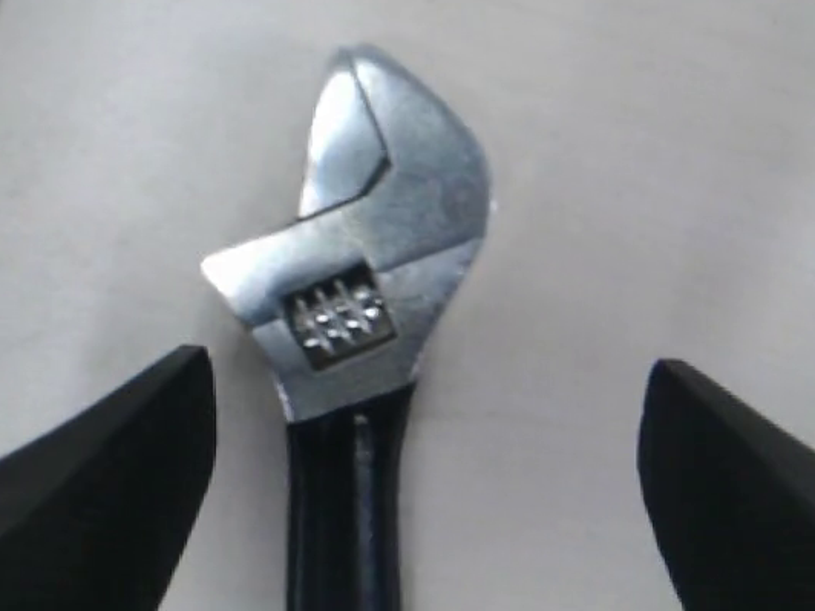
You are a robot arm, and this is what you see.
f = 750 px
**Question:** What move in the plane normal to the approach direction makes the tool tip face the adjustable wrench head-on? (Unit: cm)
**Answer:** Left 1.3 cm / up 1.6 cm

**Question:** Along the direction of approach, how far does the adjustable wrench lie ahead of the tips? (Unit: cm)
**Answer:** 1.6 cm

